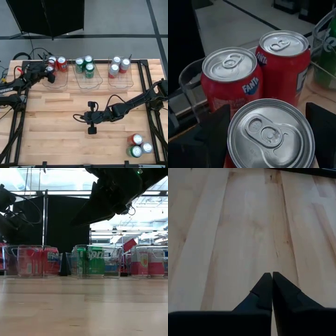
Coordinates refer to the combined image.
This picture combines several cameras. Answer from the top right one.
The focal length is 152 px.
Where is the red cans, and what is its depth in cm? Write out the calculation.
Position in the image: (257, 70)
Edge pixels: (204, 92), (261, 70)
Apparent size = sqrt((261 - 204)**2 + (92 - 70)**2) = 61 px
Real size ~ 5.9 cm
Depth = focal length * real size / apparent size = 152 * 5.9 / 61 = 14.7 cm
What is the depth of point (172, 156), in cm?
3.8
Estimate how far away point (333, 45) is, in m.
0.219
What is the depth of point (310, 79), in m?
0.304
